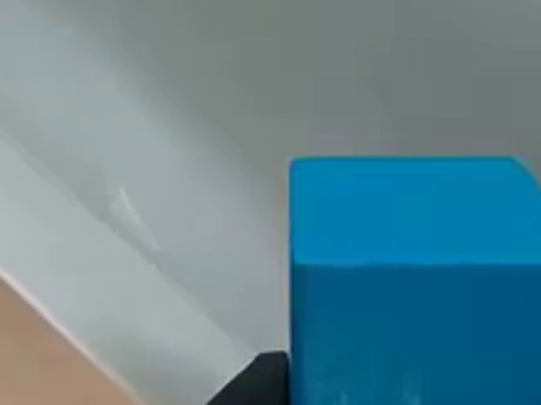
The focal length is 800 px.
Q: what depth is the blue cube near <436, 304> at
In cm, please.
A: About 7.8 centimetres
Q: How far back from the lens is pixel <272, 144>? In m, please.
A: About 0.189 metres
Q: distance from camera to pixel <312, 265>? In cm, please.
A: About 7.8 centimetres
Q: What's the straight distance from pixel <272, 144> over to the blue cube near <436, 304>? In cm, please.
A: About 11.4 centimetres
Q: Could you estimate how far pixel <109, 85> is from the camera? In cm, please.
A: About 19.7 centimetres
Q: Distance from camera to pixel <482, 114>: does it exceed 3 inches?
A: Yes
